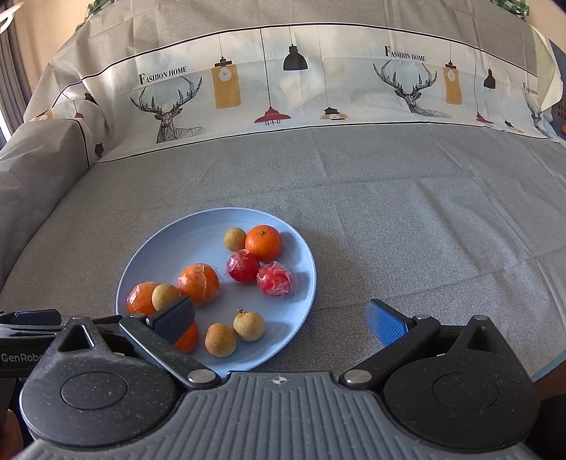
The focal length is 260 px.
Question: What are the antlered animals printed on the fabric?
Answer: Deer

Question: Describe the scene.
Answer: A shallow round dish holding several small round fruits sits on a grey fabric surface. Behind it, the fabric rises to a pale strip printed with animals and lamps. Black gripper jaws reach in from the bottom of the view.

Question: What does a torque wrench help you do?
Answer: It helps you tighten a bolt or nut to a set torque.

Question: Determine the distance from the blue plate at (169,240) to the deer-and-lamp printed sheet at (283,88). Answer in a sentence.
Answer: The vector from the blue plate at (169,240) to the deer-and-lamp printed sheet at (283,88) has a length of 460 mm.

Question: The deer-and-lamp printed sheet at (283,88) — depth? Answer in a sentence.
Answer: The deer-and-lamp printed sheet at (283,88) lies at roughly 555 mm from the camera.

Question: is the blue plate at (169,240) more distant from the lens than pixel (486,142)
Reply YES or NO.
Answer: NO.

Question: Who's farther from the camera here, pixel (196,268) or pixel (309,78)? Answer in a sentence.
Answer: Ranking pixel (196,268) and pixel (309,78) by depth, the farther comes out as pixel (309,78).

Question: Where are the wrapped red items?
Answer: The wrapped red items are in the round dish, among the other fruits.

